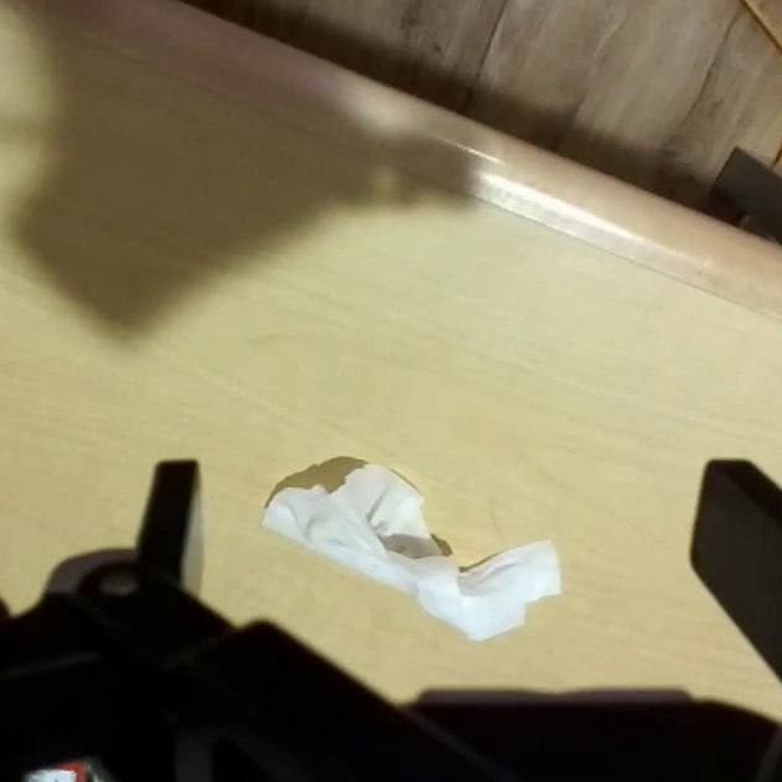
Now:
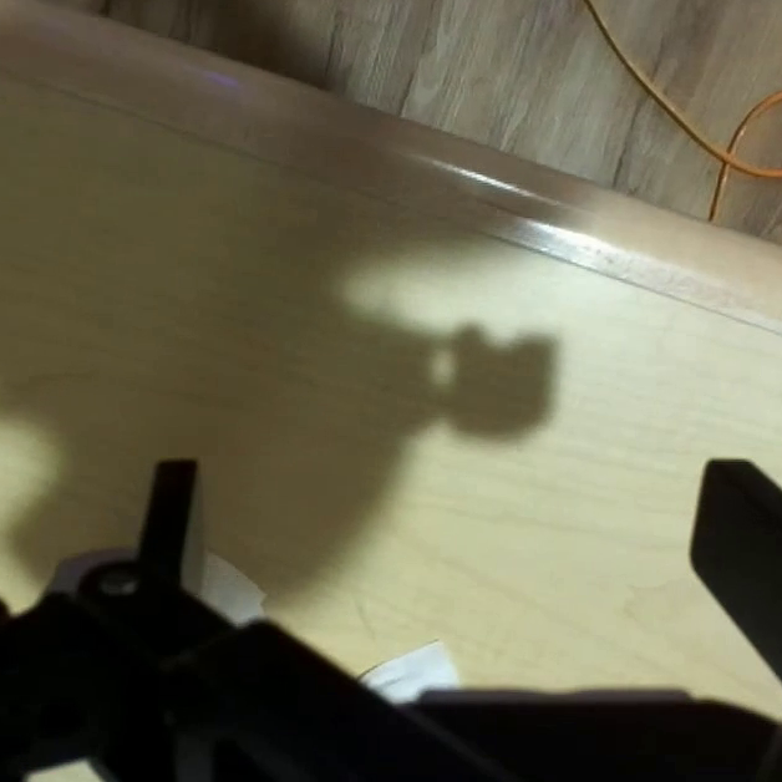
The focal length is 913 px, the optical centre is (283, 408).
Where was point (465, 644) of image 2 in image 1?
[567, 542]
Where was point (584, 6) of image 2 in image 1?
out of view
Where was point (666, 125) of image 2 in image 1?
[758, 39]
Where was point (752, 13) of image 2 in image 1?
out of view
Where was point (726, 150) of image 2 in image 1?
out of view
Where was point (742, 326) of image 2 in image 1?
out of view
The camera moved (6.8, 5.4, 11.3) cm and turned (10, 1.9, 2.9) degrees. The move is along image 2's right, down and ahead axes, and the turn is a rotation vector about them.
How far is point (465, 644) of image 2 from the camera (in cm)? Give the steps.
Same point in image 1: (567, 542)
Lens distortion: small
Without the rotation = (567, 542) rotated by (-10, -1.9, -2.9) degrees = (556, 694)
Disparity in x = 556 - 465 = 91 px
Pixels from centre = 556 - 283 = 273 px
Depth = (focal length · move right - pixels from centre · move ahead) / disparity = (913 · 6.8 - 273 · 11.3) / 91 = (6208.4 - 3084.9) / 91 = 3123.5 / 91 = 34.3 cm
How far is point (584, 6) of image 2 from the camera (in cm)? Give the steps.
Same point in image 1: out of view, so can't triangulate
Estimated depth ≈ 99.1 cm
